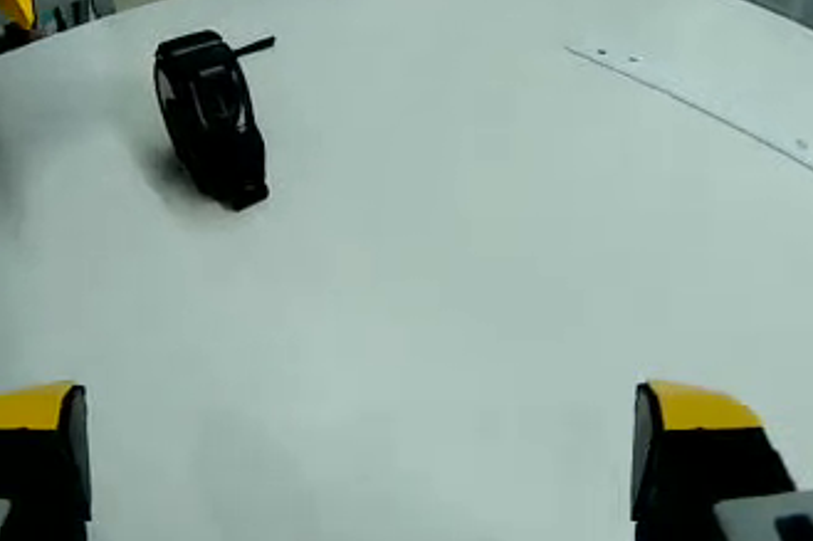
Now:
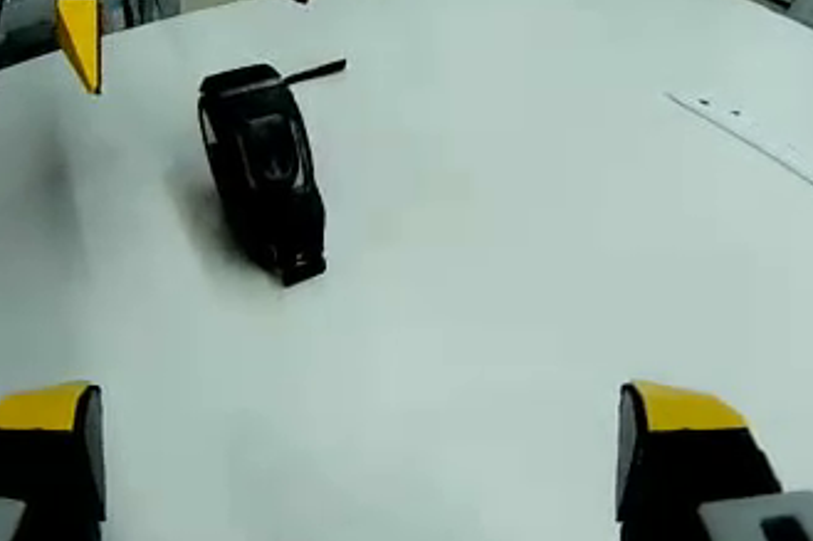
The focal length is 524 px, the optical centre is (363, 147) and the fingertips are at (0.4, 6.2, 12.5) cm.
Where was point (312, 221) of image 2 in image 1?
[255, 152]
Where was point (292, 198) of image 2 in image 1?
[237, 135]
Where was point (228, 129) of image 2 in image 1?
[182, 81]
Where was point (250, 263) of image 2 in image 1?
[203, 196]
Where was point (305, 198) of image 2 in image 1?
[247, 135]
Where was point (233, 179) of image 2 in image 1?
[187, 125]
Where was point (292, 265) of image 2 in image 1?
[241, 191]
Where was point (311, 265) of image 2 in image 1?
[257, 190]
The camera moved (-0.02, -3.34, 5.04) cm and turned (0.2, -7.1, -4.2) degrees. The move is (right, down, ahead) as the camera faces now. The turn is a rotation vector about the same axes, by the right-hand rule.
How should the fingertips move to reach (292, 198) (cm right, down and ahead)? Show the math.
In image 1: (237, 135)
Lens distortion: small
With the camera's turn undone = (237, 135) rotated by (-0.2, 7.1, 4.2) degrees = (305, 130)
Parallax in y = 130 - 198 = -68 px
Pixels from centre = 130 - 147 = -17 px
Depth = (focal length * move down - pixels from centre * move ahead) / parallax = (524 * (-3.34) - (-17) * 5.04) / (-68) = (-1750.16 - (-85.68)) / (-68) = -1664.48 / (-68) = 24.5 cm
Right of the camera = (x - centre x) * depth / focal length = (292 - 363) * 24.5 / 524 = -3.3 cm
Down from the camera = (y - centre y) * depth / focal length = (198 - 147) * 24.5 / 524 = 2.4 cm
From the fingertips = (right, down, depth) - fingertips = (-3.3, 2.4, 24.5) - (0.4, 6.2, 12.5) = (-3.7, -3.8, 12.0) cm
If I closed now, would that point be between the fingertips? no
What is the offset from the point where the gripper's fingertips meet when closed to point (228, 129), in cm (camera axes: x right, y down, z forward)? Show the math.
In image 1: (182, 81)
Lens distortion: too large to triangulate
Depth by eye: about 23.9 cm
Right of the camera = (x - centre x) * depth / focal length = (228 - 363) * 23.9 / 524 = -6.2 cm
Down from the camera = (y - centre y) * depth / focal length = (129 - 147) * 23.9 / 524 = -0.8 cm
From the fingertips = (right, down, depth) - fingertips = (-6.2, -0.8, 23.9) - (0.4, 6.2, 12.5) = (-6.6, -7.0, 11.4) cm
If I closed now, would that point be between the fingertips? no
